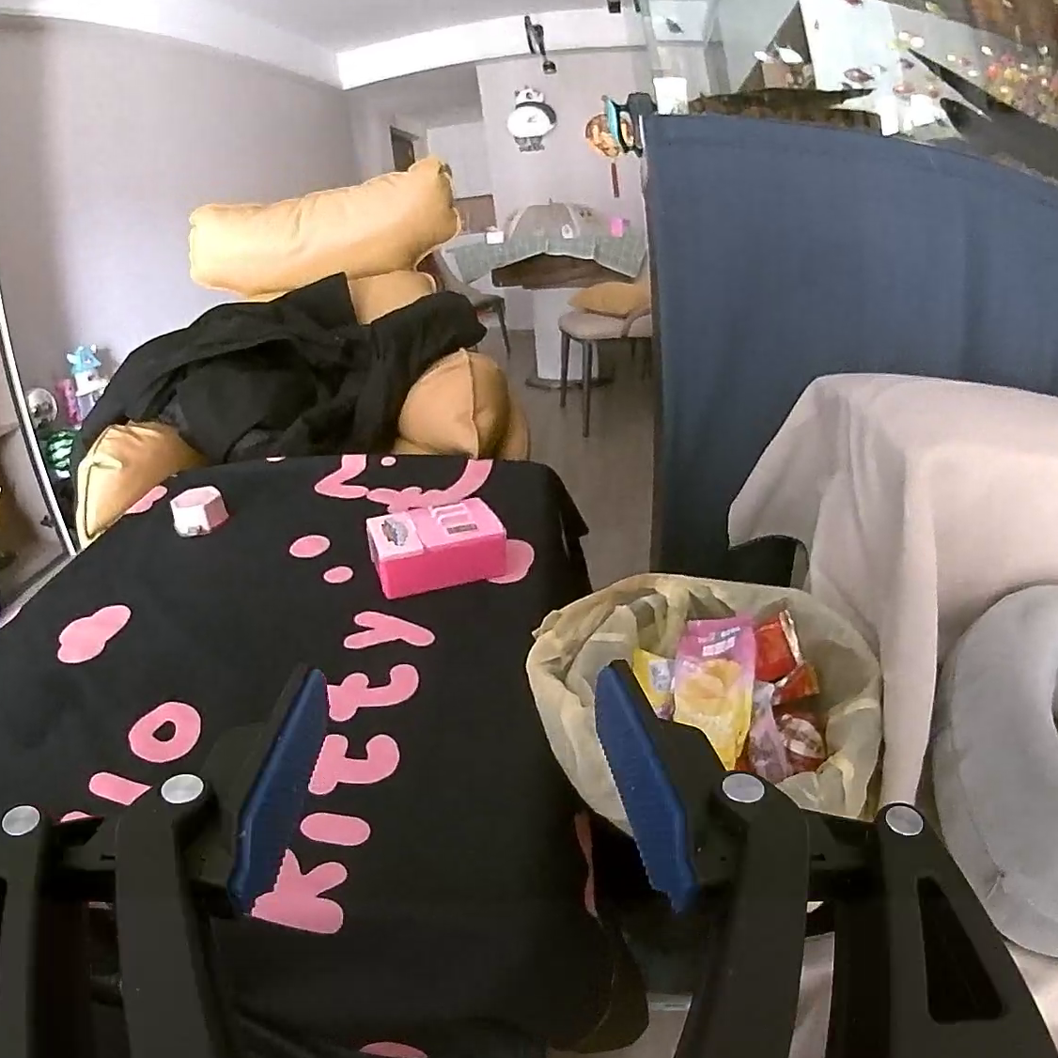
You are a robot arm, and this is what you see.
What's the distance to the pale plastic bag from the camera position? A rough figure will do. 0.43 m.
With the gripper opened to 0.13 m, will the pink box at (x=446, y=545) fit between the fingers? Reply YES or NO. YES.
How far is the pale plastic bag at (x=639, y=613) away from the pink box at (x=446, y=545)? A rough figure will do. 0.16 m.
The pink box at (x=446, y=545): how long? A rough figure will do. 0.11 m.
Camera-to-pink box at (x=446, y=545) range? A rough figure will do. 0.48 m.
